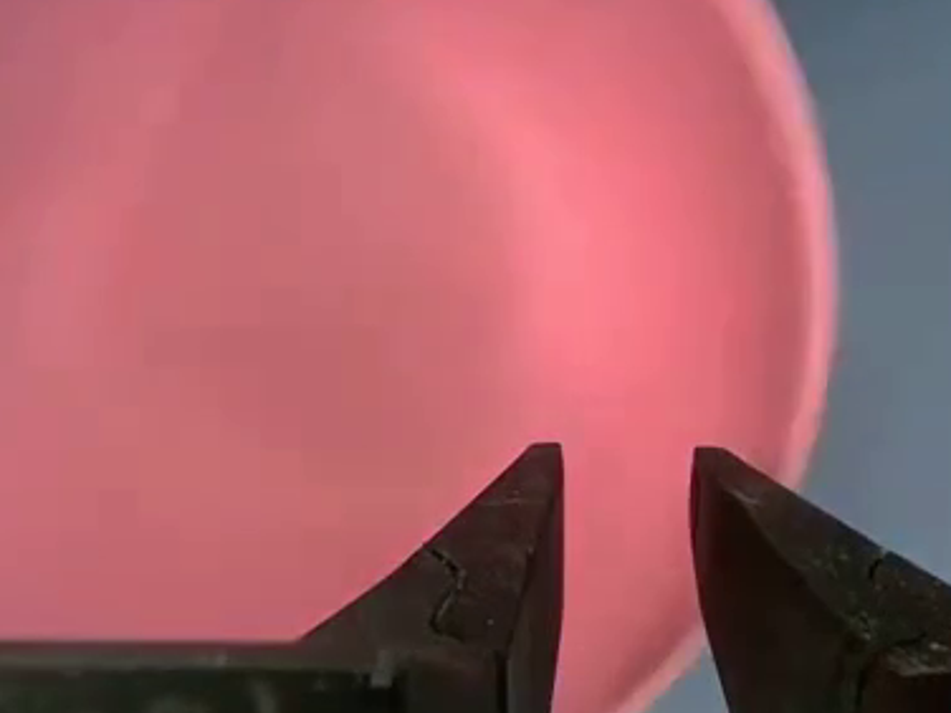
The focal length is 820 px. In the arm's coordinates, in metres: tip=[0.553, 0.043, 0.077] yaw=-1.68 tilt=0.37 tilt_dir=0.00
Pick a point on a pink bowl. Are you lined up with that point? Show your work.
Pink bowl: pixel (241, 261)
Going straight down, the gripper lands at: (611, 438)
Gap right in the image ≈ -0.077 m
Gap up in the image ≈ 0.035 m
Image right, in the arm's axes = (cos(yaw), sin(yaw)) = (cos(-1.68), sin(-1.68)) = (-0.109, -0.994)
Image up, in the arm's axes = (-sin(yaw), cos(yaw)) = (0.994, -0.109)
Move = gap right · image right + gap up · image up = -0.077 · (-0.109, -0.994) + 0.035 · (0.994, -0.109) = (0.043, 0.073) m
Target = tip + move = (0.553, 0.043) + (0.043, 0.073) = (0.596, 0.116) m
Length of the move = √(0.043² + 0.073²) = 0.085 m
Lined up (within 0.02 m)? 0.085 ≥ 0.02, so no
